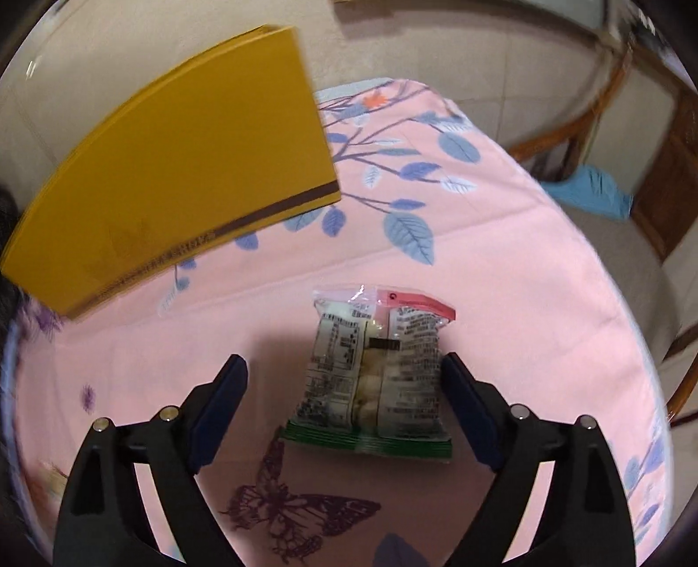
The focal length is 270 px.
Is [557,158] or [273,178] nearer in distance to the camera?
[273,178]

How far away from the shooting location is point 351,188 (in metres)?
0.187

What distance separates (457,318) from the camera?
129mm

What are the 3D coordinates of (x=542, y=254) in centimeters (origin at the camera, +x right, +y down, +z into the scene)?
(12.0, -1.8, 13.6)

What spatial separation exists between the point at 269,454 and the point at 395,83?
35.6cm

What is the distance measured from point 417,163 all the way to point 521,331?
143 millimetres

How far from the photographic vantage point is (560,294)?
0.122 meters

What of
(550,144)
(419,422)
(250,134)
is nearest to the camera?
(419,422)

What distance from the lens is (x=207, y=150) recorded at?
0.117 metres

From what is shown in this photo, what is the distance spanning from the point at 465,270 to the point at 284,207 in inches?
4.74

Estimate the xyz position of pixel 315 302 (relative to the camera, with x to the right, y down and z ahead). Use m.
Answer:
(-0.018, 0.010, 0.143)

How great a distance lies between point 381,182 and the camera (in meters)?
0.185

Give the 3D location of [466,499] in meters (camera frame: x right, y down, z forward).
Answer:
(0.054, 0.097, 0.084)

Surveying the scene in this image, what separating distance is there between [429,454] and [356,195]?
0.532 ft

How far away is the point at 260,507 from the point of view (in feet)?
0.312

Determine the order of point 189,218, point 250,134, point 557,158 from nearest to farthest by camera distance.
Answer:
point 250,134
point 189,218
point 557,158

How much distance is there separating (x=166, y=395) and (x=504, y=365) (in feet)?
0.636

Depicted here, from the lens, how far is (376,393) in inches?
3.99

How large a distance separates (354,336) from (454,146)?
183 millimetres

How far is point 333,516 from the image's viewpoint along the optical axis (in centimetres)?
9.0

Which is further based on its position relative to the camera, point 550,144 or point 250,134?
point 550,144

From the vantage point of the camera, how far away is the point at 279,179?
0.152 meters

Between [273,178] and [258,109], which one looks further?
[273,178]
